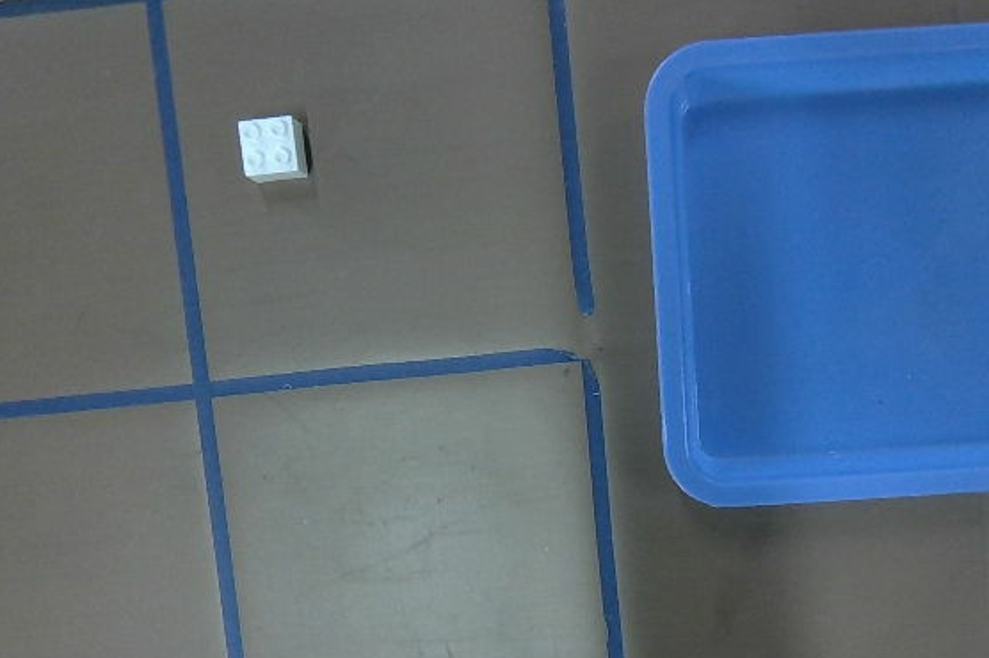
For a two-finger grasp, how wide is the block?
(a) 2.1 centimetres
(b) 3.5 centimetres
b
